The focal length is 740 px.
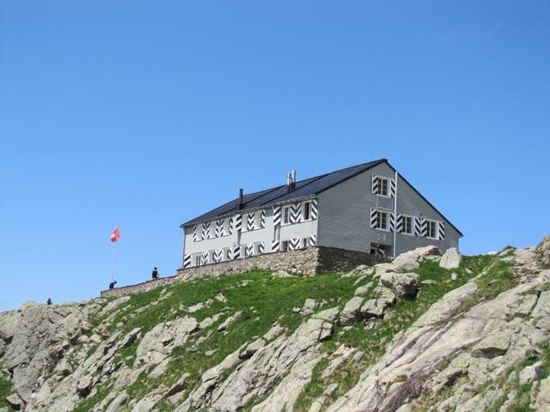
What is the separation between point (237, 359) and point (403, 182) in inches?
1172

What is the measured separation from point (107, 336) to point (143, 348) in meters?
6.77

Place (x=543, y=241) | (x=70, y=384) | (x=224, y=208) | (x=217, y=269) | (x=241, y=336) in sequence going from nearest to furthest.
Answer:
(x=543, y=241) → (x=241, y=336) → (x=70, y=384) → (x=217, y=269) → (x=224, y=208)

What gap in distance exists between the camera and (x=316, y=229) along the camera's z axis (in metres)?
55.3

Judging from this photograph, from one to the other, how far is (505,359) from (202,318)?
2422cm

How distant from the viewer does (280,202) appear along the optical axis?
194 ft

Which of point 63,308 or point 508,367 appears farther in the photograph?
point 63,308

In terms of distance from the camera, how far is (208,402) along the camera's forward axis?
34.1 metres

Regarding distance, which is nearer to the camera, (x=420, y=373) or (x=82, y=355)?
(x=420, y=373)

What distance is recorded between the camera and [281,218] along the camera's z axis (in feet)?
195

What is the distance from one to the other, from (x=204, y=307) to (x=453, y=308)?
20.6 metres

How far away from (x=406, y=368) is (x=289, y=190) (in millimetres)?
40699

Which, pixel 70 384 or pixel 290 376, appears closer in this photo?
pixel 290 376

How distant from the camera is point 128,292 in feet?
212

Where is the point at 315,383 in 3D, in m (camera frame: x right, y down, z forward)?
(1.60, 6.96, 29.11)

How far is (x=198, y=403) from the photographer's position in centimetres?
3428

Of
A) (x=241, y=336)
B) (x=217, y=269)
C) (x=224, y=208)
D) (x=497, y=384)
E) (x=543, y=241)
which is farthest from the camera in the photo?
(x=224, y=208)

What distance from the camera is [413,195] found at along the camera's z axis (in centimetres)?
6134

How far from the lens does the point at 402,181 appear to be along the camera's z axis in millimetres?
61094

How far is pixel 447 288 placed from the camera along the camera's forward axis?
31.8 metres

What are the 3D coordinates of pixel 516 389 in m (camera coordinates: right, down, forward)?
(6.57, 5.00, 20.22)

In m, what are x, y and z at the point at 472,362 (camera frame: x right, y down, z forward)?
(6.20, 4.93, 23.33)

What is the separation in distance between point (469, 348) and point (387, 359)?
340cm
